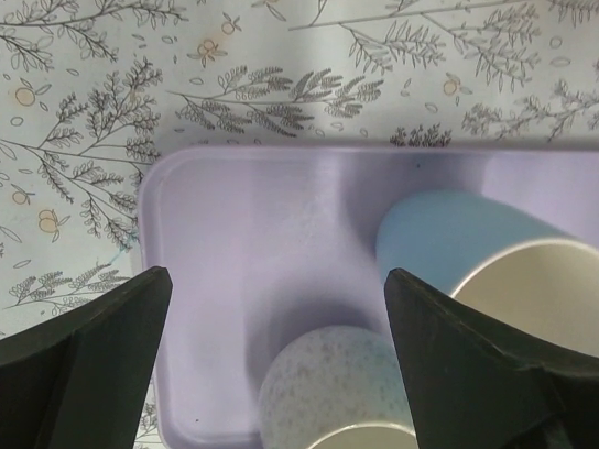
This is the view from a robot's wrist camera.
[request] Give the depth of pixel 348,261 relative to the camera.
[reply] About 0.264 m
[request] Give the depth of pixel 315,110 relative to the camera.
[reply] About 0.232 m
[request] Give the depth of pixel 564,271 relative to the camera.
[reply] About 0.184 m
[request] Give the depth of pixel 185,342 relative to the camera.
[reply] About 0.268 m
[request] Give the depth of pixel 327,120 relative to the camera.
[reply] About 0.234 m
